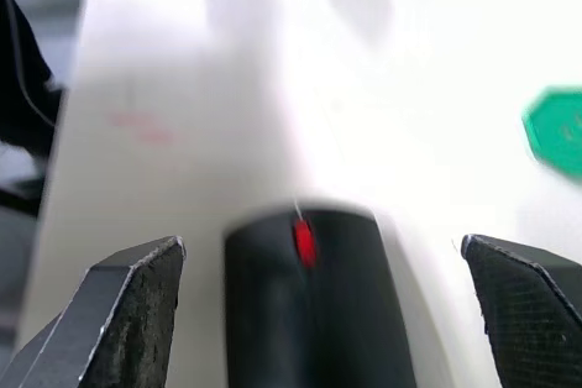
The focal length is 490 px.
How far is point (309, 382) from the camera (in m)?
0.140
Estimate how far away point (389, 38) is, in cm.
24.1
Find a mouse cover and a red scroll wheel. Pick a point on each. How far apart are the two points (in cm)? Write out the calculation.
Mouse cover: pixel (324, 336), depth ≈ 14.6 cm
Red scroll wheel: pixel (304, 242), depth ≈ 16.2 cm
Offset across the image ≈ 2.8 cm
Depth offset = 16.2 − 14.6 = 1.6 cm
Distance = √(offset across the image² + depth offset²) = √(2.8² + 1.6²) = 3.2 cm
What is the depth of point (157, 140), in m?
0.219
